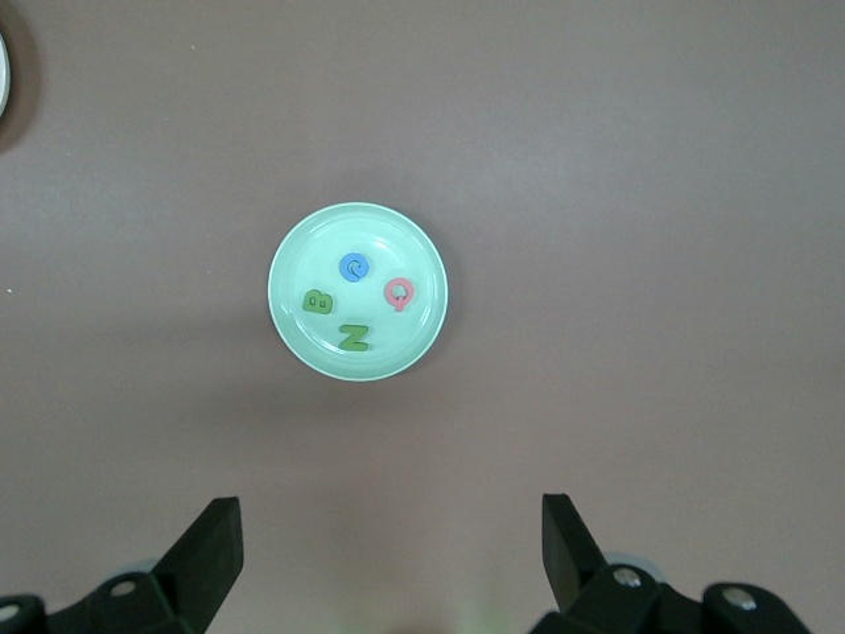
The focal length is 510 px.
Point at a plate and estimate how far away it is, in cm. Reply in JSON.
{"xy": [359, 287], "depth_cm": 58.4}
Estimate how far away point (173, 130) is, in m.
0.56
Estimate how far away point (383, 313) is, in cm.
58.8
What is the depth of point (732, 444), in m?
0.61
